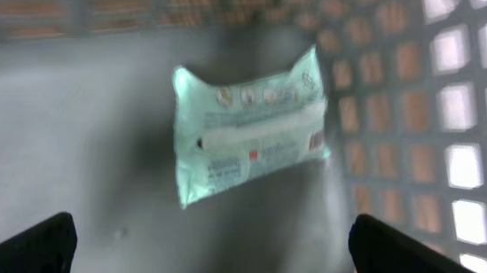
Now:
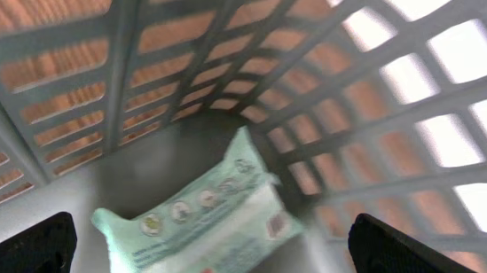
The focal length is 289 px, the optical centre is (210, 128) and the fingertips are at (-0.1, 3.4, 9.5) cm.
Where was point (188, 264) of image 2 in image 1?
[243, 140]
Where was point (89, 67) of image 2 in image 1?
out of view
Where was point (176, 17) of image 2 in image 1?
out of view
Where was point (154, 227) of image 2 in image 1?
[226, 99]
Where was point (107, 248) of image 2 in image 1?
[176, 105]
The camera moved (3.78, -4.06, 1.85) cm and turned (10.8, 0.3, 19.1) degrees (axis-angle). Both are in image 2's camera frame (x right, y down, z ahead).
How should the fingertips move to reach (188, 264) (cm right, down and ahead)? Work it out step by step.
Match in image 1: (243, 140)
Lens distortion: small
Corrected for the turn = (243, 140) rotated by (-10.8, -0.3, -19.1) degrees = (254, 183)
Parallax in y = 183 − 264 = -81 px
Pixels from centre = 183 − 128 = 55 px
Depth = (focal length × move down − pixels from centre × move ahead) ÷ parallax = (289 × (-4.06) − 55 × 1.85) ÷ (-81) = (-1173.34 − 101.75) ÷ (-81) = -1275.09 ÷ (-81) = 15.7 cm
Right of the camera = (x − centre x) × depth ÷ focal length = (188 − 210) × 15.7 ÷ 289 = -1.2 cm
Down from the camera = (y − centre y) × depth ÷ focal length = (264 − 128) × 15.7 ÷ 289 = 7.4 cm
From the fingertips = (right, down, depth) − fingertips = (-1.2, 7.4, 15.7) − (-0.1, 3.4, 9.5) = (-1.1, 4.0, 6.2) cm
Between the fingers? no
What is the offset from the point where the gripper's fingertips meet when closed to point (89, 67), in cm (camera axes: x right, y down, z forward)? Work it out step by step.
Match in image 1: out of view, so can't triangulate
Depth ≈ 8.3 cm
Right of the camera = (x − centre x) × depth ÷ focal length = (89 − 210) × 8.3 ÷ 289 = -3.5 cm
Down from the camera = (y − centre y) × depth ÷ focal length = (67 − 128) × 8.3 ÷ 289 = -1.8 cm
From the fingertips = (right, down, depth) − fingertips = (-3.5, -1.8, 8.3) − (-0.1, 3.4, 9.5) = (-3.4, -5.2, -1.2) cm
Between the fingers? no
